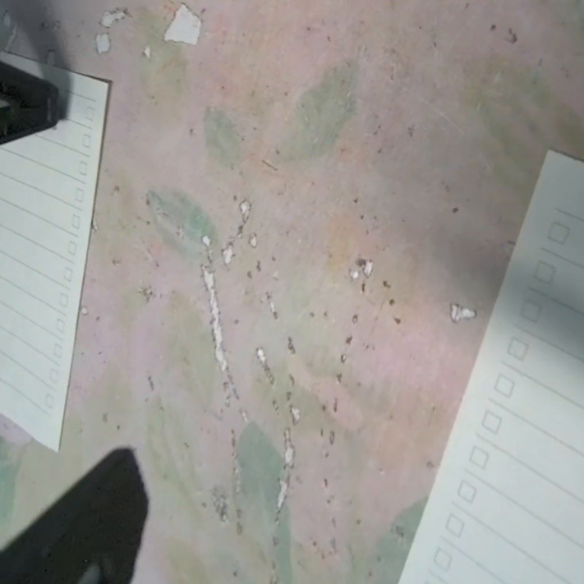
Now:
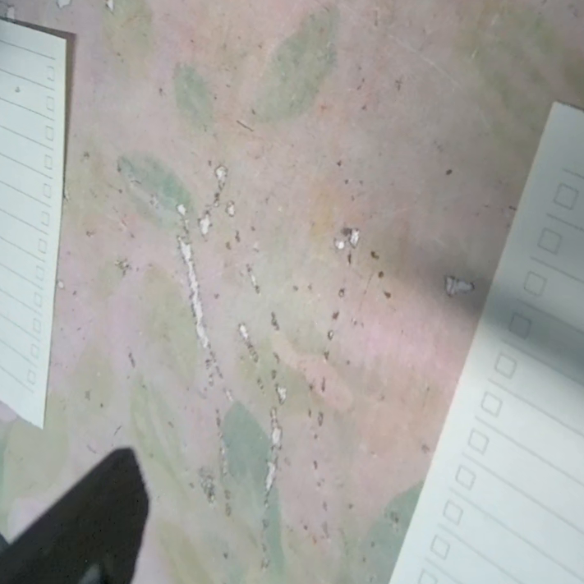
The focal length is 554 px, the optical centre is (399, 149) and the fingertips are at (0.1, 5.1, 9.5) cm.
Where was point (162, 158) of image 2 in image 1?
[190, 193]
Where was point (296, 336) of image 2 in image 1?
[311, 359]
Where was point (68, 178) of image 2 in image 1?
[97, 210]
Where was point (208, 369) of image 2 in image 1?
[225, 391]
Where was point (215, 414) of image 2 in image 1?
[230, 434]
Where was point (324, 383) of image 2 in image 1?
[336, 404]
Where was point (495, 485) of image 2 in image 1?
[494, 498]
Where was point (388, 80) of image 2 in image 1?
[402, 128]
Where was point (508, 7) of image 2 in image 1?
[508, 67]
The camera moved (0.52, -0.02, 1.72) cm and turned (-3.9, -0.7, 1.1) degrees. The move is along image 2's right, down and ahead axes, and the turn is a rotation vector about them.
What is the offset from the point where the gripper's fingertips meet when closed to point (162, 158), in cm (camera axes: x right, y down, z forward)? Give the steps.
Match in image 1: (190, 193)
Lens distortion: small
With the camera's turn undone = (190, 193) rotated by (3.9, 0.7, -1.1) degrees = (199, 159)
Shift in x = 199 - 162 = 37 px
Pixels from centre = 199 - 399 = -200 px
Depth = (focal length * move right - pixels from centre * move ahead) / shift = (554 * 0.52 - (-200) * 1.72) / 37 = (288.08 - (-344)) / 37 = 632.08 / 37 = 17.1 cm
Right of the camera = (x - centre x) * depth / focal length = (162 - 399) * 17.1 / 554 = -7.3 cm
Down from the camera = (y - centre y) * depth / focal length = (158 - 149) * 17.1 / 554 = 0.3 cm
Offset = (right, down, depth) - fingertips = (-7.3, 0.3, 17.1) - (0.1, 5.1, 9.5) = (-7.4, -4.8, 7.6) cm
Is that point where the fingertips would close? no
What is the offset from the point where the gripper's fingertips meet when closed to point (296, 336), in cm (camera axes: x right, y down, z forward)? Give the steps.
Match in image 1: (311, 359)
Lens distortion: small
With the camera's turn undone = (311, 359) rotated by (3.9, 0.7, -1.1) degrees = (323, 318)
Shift in x = 323 - 296 = 27 px
Pixels from centre = 323 - 399 = -76 px
Depth = (focal length * move right - pixels from centre * move ahead) / shift = (554 * 0.52 - (-76) * 1.72) / 27 = (288.08 - (-130.72)) / 27 = 418.8 / 27 = 15.5 cm
Right of the camera ≈ -2.9 cm
Down from the camera ≈ 4.9 cm
Offset = (right, down, depth) - fingertips = (-2.9, 4.9, 15.5) - (0.1, 5.1, 9.5) = (-3.0, -0.2, 6.0) cm
Is that point where the fingertips would close? no
